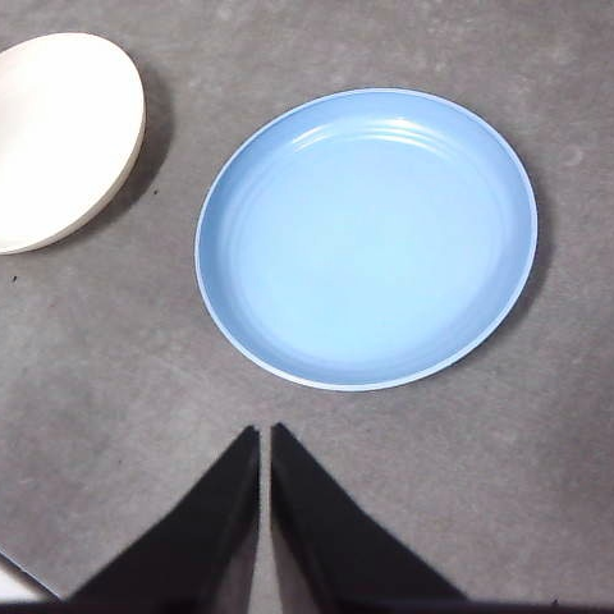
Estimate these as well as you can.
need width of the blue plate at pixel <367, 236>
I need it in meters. It measures about 0.197 m.
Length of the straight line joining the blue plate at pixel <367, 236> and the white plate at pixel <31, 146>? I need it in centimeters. I get 28.4 cm.
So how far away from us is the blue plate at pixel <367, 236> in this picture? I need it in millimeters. 361 mm from the camera.
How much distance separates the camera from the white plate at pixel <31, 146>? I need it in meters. Estimated at 0.464 m.
